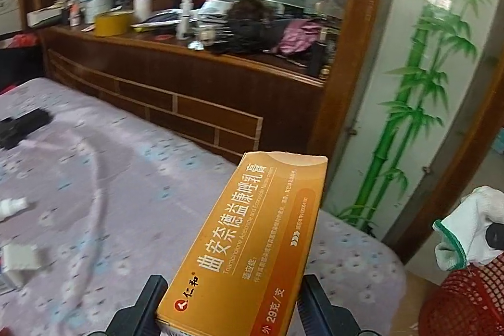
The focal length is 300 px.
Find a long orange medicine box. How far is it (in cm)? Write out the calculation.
Position in the image: (250, 251)
Edge pixels: (198, 233), (305, 267)
Size in the image = sqrt((305 - 198)^2 + (267 - 233)^2) = 112 px
Physical size: about 4.3 cm
Distance = focal length * physical size / size in the image = 300 * 4.3 / 112 = 11.5 cm
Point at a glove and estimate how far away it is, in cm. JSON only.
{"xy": [471, 227], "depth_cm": 14.9}
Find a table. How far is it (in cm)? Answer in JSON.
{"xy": [120, 183], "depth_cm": 36.4}
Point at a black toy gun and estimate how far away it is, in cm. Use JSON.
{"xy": [14, 126], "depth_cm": 40.5}
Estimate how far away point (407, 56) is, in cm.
44.1
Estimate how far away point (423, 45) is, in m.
0.408
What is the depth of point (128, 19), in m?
0.587
